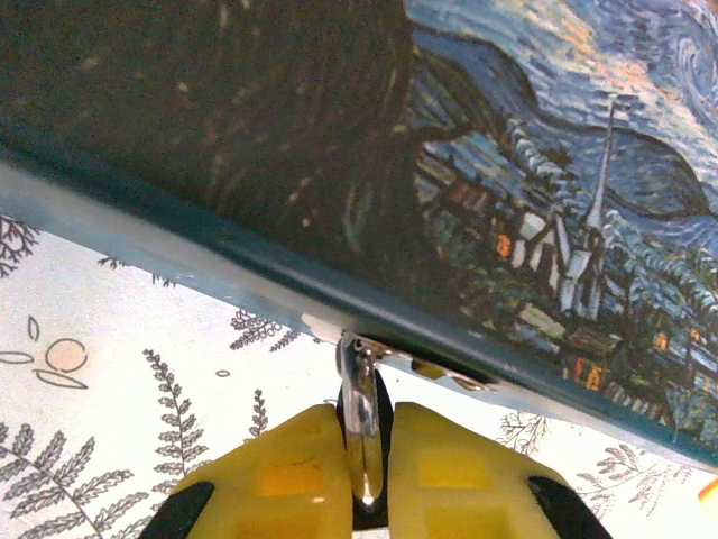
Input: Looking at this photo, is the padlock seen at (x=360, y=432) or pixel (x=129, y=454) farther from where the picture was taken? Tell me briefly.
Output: Farther: pixel (x=129, y=454)
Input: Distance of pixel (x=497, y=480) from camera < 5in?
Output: Yes
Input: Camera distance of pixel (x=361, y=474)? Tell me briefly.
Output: About 2.8in.
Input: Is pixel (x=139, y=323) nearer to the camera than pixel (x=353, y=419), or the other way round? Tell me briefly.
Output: Pixel (x=353, y=419), it seems.
